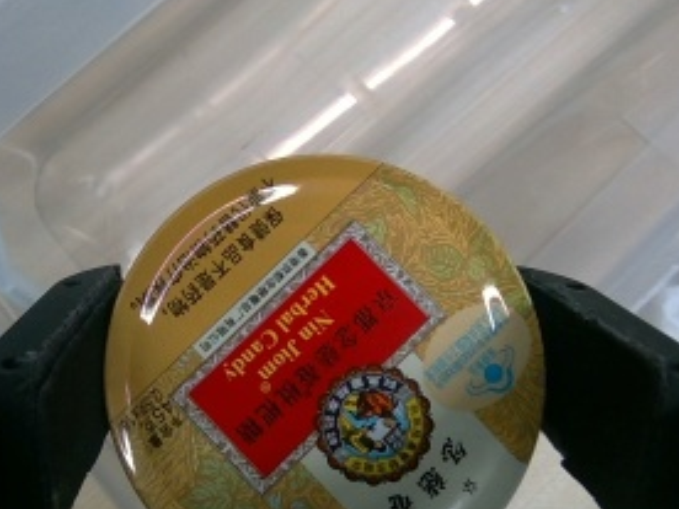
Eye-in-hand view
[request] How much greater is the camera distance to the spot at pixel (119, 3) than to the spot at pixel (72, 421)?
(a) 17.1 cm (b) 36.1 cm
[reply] a
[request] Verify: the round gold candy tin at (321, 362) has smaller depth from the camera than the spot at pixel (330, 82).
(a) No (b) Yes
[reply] b
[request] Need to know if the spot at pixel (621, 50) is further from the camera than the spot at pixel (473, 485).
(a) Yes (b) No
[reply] a
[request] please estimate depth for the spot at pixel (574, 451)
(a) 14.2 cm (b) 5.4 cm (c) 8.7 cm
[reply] c
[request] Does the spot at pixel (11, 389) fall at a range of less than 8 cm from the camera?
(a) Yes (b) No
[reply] a
